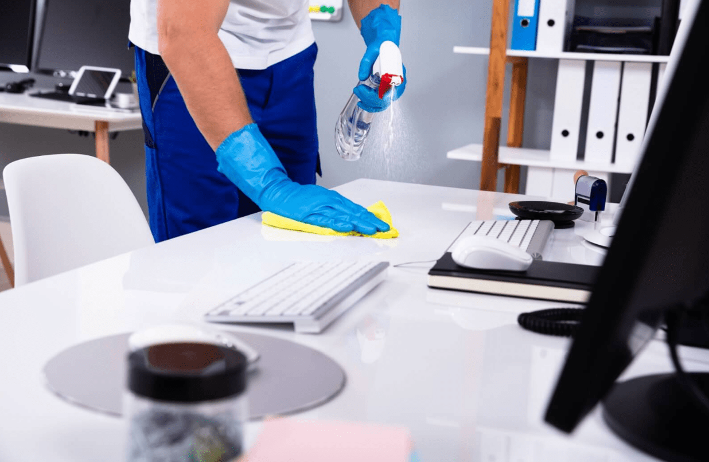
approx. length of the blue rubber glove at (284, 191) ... 1 ft
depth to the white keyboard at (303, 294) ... 4 ft
